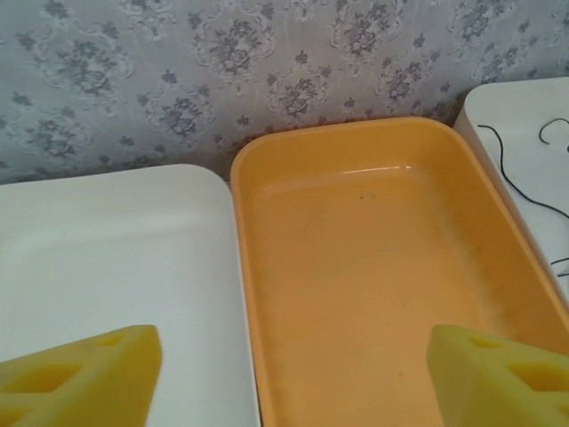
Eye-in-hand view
**Question:** Which way is the orange tray near [380, 236] from the gripper, left or right?
A. right
B. left
**Answer:** A

**Question:** From the tips of the fingers, how far forward along the approach axis is the orange tray near [380, 236]?
A. 4.8 inches
B. 2.2 inches
C. 10.4 inches
**Answer:** C

**Question:** How far are the pincers' tips from the white tray near [105, 253]?
A. 7.0 inches
B. 13.0 inches
C. 3.8 inches
**Answer:** B

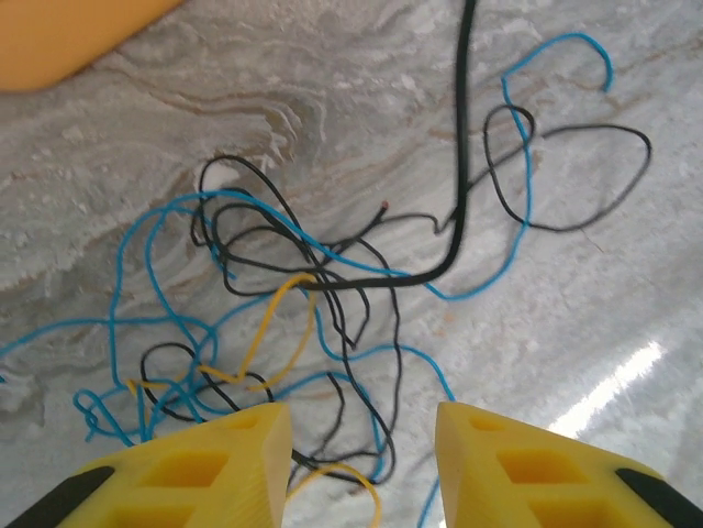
**Question:** Which way is the orange tray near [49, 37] from the gripper, left or right?
A. left
B. right
**Answer:** A

**Question:** From the tips of the fingers, how far forward along the approach axis is the orange tray?
A. 5.2 inches
B. 1.7 inches
C. 3.6 inches
D. 2.5 inches
**Answer:** A

